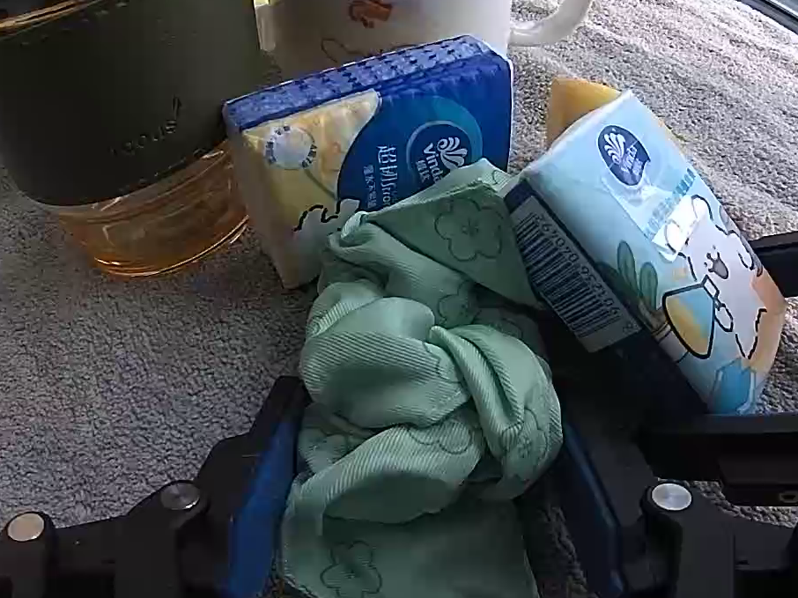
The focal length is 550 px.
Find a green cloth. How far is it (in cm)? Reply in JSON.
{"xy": [432, 419], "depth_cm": 9.2}
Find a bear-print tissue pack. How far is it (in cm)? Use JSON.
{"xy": [628, 244], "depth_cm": 10.0}
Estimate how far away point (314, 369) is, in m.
0.099
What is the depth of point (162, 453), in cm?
12.1
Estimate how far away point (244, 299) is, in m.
0.152
